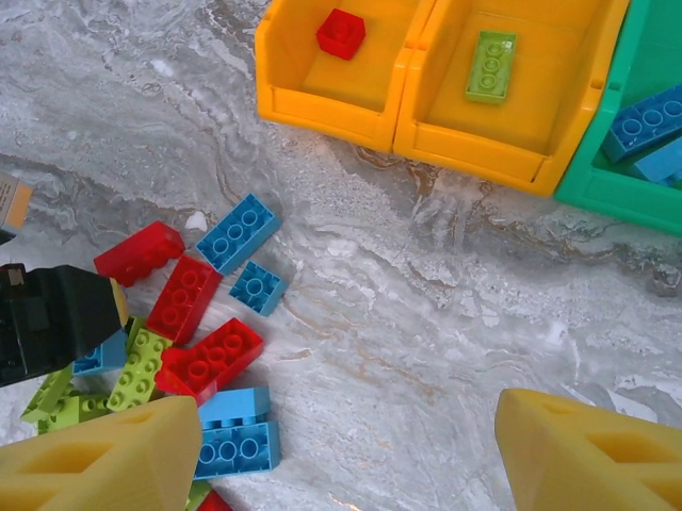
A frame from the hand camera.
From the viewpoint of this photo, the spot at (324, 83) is 0.379 m away.
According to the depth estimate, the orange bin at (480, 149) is 0.295 m from the camera.
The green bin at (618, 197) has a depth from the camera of 0.273 m.
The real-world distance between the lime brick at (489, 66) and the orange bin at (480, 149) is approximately 0.101 m.
